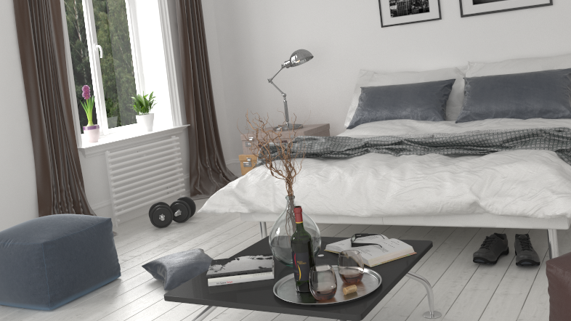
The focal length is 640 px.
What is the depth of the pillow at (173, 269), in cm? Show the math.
Edge pixels: (153, 277), (204, 252)
Physical size ≈ 31.9 cm
Size in pixels = √((204 - 153)² + (277 - 252)²) = 57 px
Distance from the camera = focal length · physical size / size in pixels = 640 · 31.9 / 57 = 358.2 cm
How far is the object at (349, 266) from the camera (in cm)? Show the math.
Edge pixels: (350, 249), (350, 284)
Physical size ≈ 12.7 cm
Size in pixels = 284 - 249 = 35 px
Distance from the camera = focal length · physical size / size in pixels = 640 · 12.7 / 35 = 232.2 cm
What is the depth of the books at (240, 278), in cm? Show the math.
Edge pixels: (208, 282), (273, 275)
Physical size ≈ 26.4 cm
Size in pixels = √((273 - 208)² + (282 - 275)²) = 65 px
Distance from the camera = focal length · physical size / size in pixels = 640 · 26.4 / 65 = 259.9 cm
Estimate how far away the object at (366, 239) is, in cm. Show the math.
Edge pixels: (350, 240), (386, 238)
Physical size ≈ 15.2 cm
Size in pixels = √((386 - 350)² + (240 - 238)²) = 36 px
Distance from the camera = focal length · physical size / size in pixels = 640 · 15.2 / 36 = 270.2 cm
